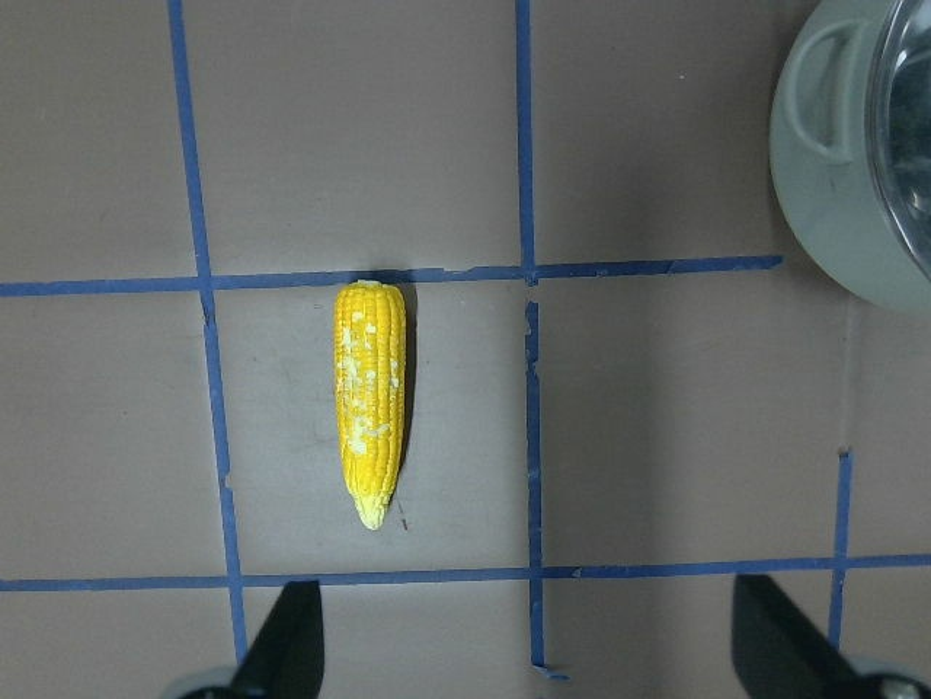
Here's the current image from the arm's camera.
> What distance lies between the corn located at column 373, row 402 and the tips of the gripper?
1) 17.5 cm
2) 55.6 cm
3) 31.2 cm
3
